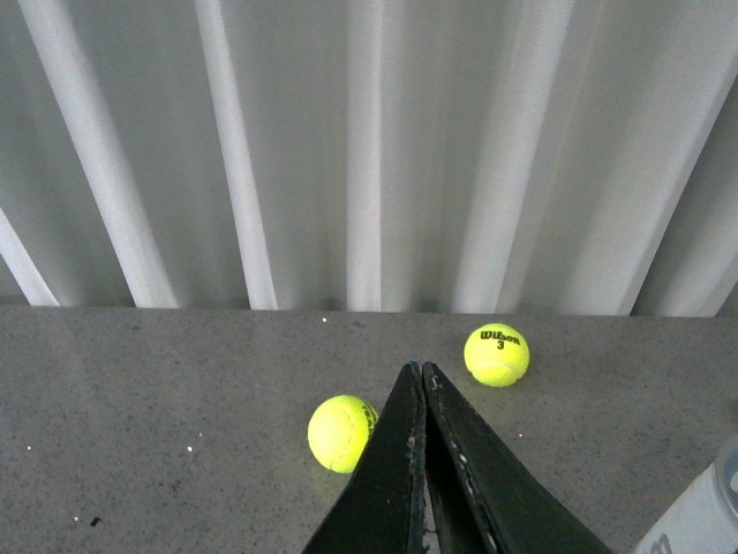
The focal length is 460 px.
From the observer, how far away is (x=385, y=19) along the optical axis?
0.405 m

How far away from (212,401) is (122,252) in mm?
228

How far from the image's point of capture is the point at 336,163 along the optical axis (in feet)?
1.686

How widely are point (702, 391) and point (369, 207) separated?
1.435 ft

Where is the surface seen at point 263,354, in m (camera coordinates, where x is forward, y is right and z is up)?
(0.541, -0.124, -0.084)

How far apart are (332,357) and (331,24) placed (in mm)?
349

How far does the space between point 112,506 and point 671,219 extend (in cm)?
67.4

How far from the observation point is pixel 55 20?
39.9 centimetres

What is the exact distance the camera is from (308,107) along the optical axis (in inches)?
18.89

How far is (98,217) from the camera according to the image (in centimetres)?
55.7

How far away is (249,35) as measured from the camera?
41.6cm

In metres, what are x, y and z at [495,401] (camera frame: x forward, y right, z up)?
(0.498, 0.137, -0.127)

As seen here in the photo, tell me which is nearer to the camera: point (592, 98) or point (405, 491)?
point (405, 491)

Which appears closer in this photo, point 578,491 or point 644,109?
point 578,491

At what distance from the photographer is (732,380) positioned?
1.772ft

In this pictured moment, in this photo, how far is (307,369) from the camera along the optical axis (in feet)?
1.720

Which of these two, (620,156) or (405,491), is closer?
(405,491)

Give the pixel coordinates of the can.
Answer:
[692,525]
